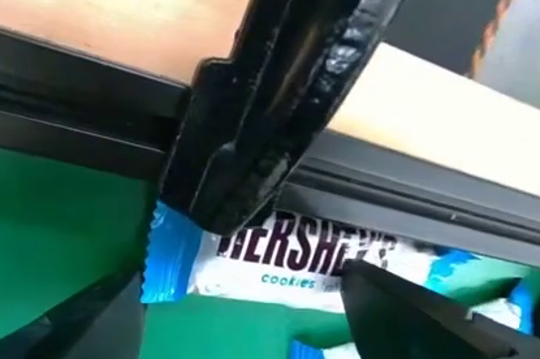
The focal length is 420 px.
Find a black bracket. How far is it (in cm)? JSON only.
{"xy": [270, 93], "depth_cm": 7.0}
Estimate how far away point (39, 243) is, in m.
0.100
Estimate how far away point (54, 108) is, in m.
0.083
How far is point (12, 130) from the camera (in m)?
0.081
